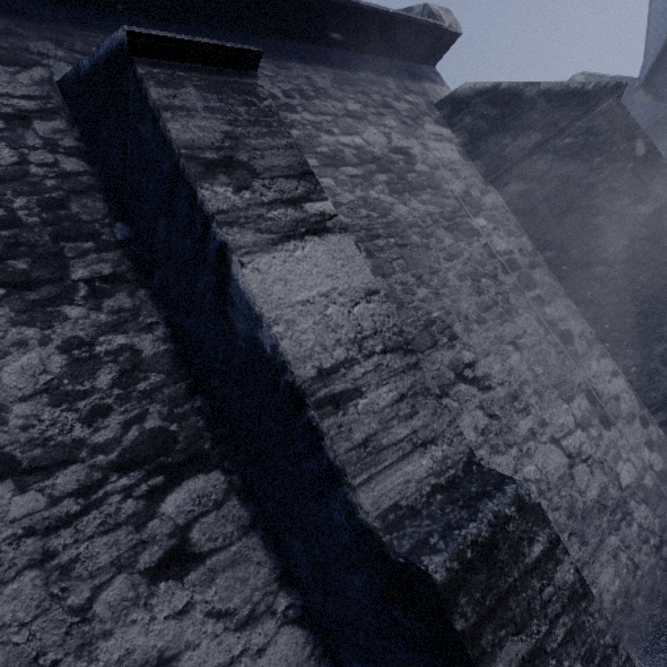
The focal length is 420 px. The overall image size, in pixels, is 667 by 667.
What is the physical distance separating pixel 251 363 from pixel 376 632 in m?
1.23

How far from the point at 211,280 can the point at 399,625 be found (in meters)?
1.64

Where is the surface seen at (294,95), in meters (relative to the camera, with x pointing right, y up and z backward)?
(-0.38, 2.36, -4.39)

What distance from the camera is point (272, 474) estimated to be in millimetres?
2045

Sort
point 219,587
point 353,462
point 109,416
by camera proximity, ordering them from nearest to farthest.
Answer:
1. point 353,462
2. point 219,587
3. point 109,416

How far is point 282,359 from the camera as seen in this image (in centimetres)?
166

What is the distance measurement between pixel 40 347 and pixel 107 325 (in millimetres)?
338

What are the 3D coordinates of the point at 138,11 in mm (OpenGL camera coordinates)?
(-1676, 2780, -3935)

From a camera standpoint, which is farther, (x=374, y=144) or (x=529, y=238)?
(x=529, y=238)

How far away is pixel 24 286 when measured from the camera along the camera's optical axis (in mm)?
2410

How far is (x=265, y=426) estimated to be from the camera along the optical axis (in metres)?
1.97

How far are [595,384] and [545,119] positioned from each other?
320cm

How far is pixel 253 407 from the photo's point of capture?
2.01 m

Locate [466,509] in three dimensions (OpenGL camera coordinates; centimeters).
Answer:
(50, -66, -151)

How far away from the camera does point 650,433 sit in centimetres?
434

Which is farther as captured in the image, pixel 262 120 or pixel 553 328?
pixel 553 328

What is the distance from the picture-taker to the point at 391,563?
1.41 m

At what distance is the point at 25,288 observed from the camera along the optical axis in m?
2.41

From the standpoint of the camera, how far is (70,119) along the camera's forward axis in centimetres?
309

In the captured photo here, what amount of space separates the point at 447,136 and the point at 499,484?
500 cm

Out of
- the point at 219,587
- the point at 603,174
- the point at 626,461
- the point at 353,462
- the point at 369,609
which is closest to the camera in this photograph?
the point at 353,462

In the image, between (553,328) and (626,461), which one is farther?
(553,328)

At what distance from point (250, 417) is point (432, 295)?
2.34 meters
